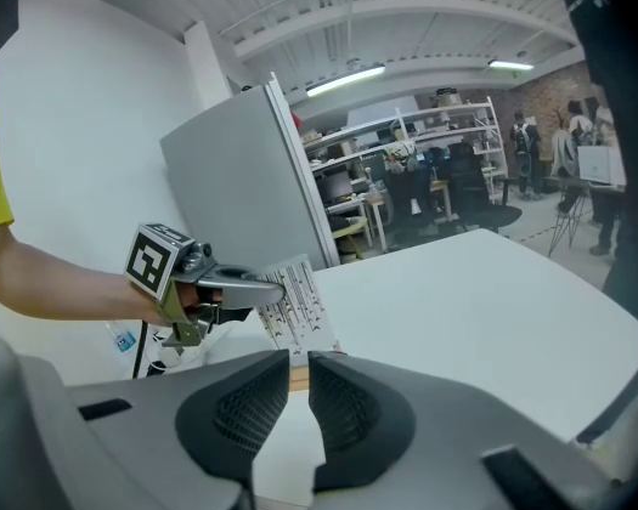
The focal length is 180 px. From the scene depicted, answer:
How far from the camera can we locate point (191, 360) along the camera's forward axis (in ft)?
1.118

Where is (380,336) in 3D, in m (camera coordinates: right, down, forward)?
(0.119, 0.154, 0.325)

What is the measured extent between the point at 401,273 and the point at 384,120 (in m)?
3.295

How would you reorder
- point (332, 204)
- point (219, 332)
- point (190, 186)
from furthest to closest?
point (332, 204) > point (190, 186) > point (219, 332)

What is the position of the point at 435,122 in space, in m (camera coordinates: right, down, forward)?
(2.207, -2.444, 2.743)

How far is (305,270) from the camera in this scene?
23.5 cm

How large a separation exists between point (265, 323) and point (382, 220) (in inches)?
95.58

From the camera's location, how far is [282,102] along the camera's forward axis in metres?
0.557

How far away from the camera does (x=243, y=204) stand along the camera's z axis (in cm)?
67.0

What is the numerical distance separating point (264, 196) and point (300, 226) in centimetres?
18.4

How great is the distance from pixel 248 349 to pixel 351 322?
251 millimetres

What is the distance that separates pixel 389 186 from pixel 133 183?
6.869ft

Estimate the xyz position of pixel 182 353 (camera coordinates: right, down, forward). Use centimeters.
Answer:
(-33.6, 25.0, 35.2)

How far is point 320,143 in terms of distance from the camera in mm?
2983

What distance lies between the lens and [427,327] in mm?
307

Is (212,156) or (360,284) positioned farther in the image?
(212,156)

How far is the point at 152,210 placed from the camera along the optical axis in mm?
583

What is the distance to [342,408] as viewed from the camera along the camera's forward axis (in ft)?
0.247

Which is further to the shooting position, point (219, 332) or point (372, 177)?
point (372, 177)

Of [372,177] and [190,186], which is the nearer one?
[190,186]

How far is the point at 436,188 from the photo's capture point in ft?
6.550

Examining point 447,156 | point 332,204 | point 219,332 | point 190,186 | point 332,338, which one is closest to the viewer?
point 332,338

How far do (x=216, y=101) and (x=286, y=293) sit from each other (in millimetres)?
1618
